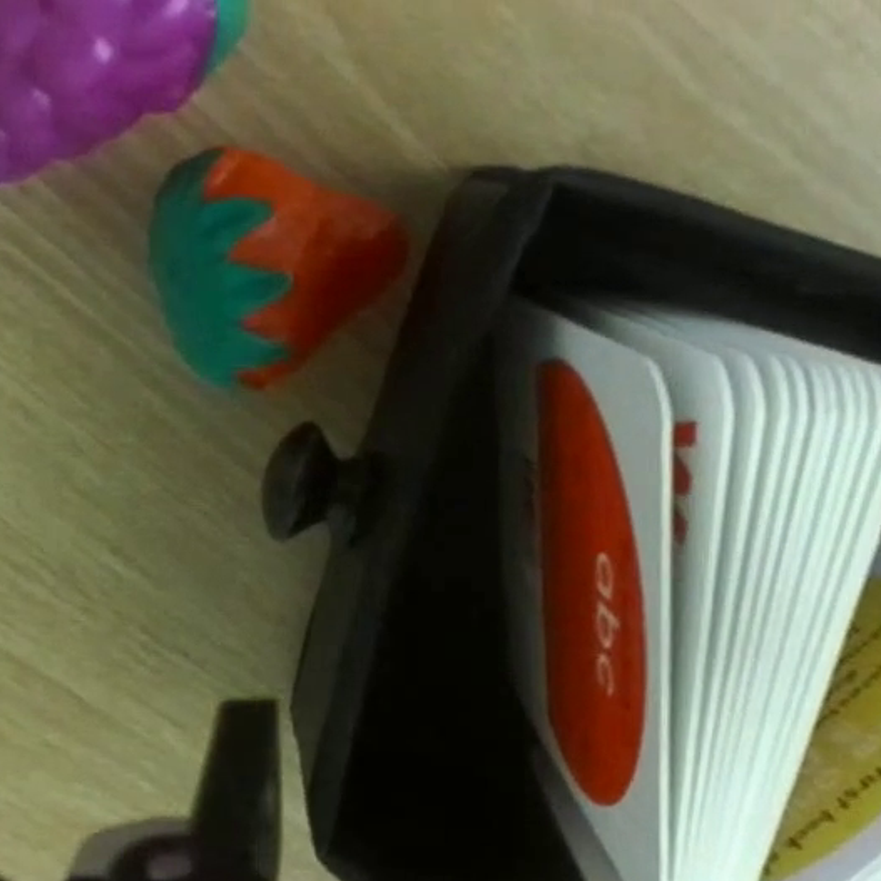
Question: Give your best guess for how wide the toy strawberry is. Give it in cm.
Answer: roughly 4.2 cm

